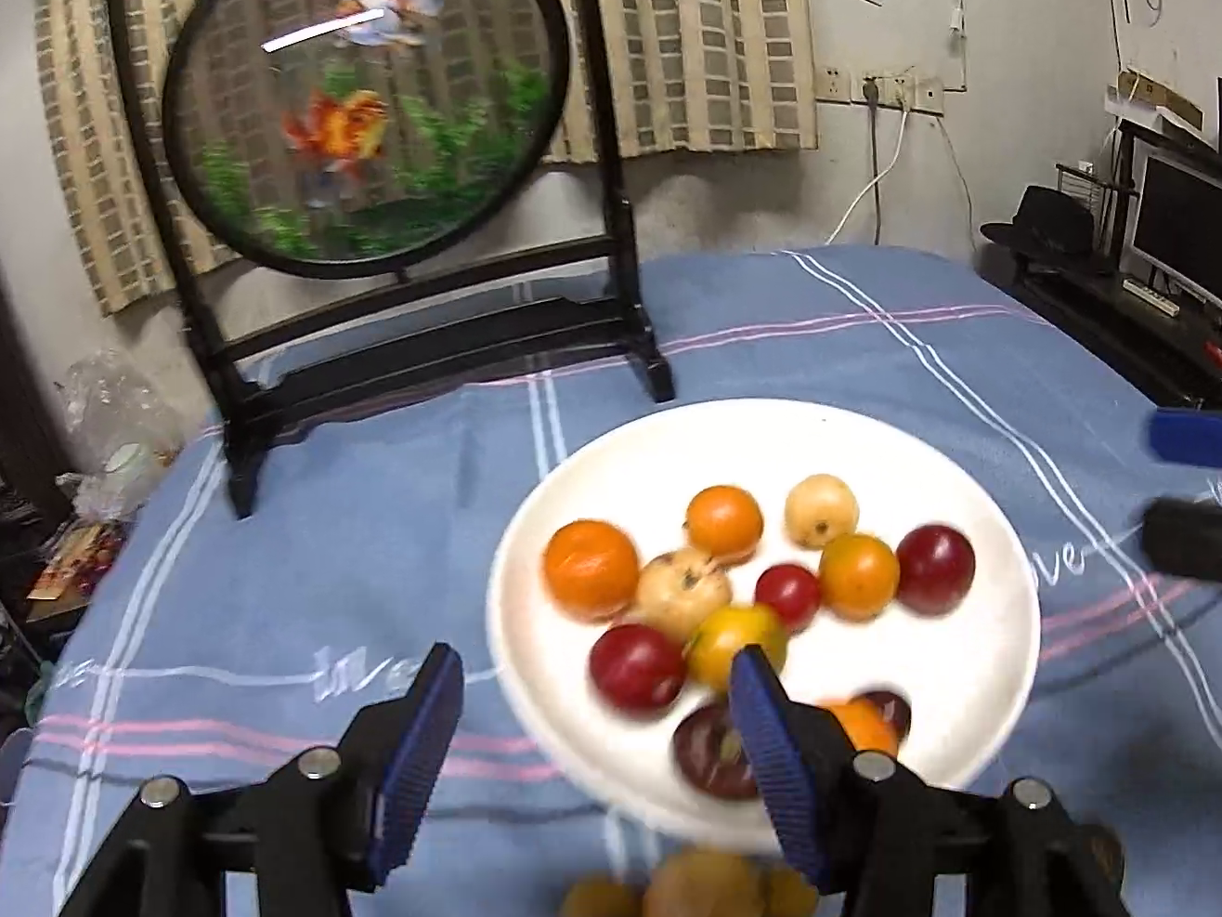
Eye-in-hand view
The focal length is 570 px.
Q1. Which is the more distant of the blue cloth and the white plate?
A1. the blue cloth

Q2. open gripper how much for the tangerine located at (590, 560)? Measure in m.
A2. 0.042 m

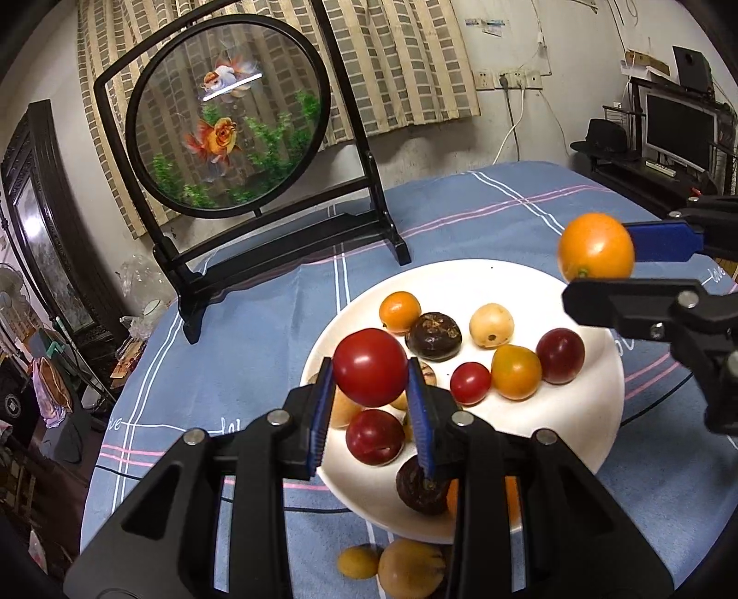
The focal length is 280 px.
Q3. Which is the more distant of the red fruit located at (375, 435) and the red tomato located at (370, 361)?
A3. the red fruit

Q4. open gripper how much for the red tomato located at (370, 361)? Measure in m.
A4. 0.032 m

